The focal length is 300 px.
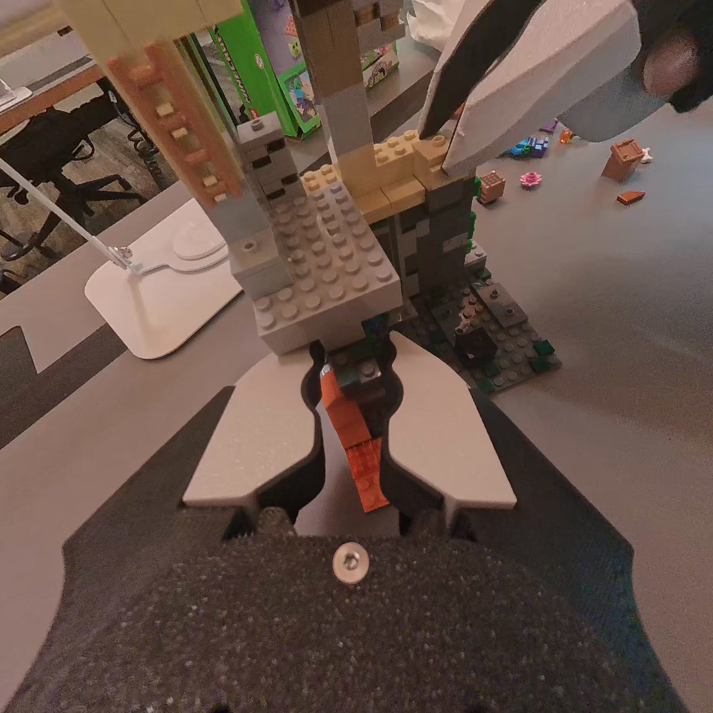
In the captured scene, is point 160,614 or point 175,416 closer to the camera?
point 160,614

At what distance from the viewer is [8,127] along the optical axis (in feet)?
2.969

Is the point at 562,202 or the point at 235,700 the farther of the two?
the point at 562,202

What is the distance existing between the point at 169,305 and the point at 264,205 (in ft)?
0.595

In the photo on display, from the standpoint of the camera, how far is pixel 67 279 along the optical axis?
313mm

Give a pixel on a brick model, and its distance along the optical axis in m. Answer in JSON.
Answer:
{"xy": [328, 262], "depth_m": 0.103}

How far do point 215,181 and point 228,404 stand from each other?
0.062 metres

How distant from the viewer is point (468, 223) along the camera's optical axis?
169mm

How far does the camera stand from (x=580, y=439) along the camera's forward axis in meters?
0.148

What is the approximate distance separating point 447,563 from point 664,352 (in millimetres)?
189

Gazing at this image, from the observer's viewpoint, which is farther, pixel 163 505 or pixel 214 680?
pixel 163 505

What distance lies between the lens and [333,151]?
0.401ft

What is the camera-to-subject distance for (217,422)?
0.079 m

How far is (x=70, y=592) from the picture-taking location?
4.8 centimetres

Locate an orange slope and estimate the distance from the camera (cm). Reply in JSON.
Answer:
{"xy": [343, 413], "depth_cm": 15.5}

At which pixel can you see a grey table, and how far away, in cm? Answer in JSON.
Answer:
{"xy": [578, 424], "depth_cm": 15.2}

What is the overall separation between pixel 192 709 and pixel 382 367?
4.08 inches

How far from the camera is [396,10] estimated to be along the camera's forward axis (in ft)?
0.303

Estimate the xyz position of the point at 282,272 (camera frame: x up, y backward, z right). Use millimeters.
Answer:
(27, -98, -24)

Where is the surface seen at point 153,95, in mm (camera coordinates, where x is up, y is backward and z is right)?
(58, -66, -45)
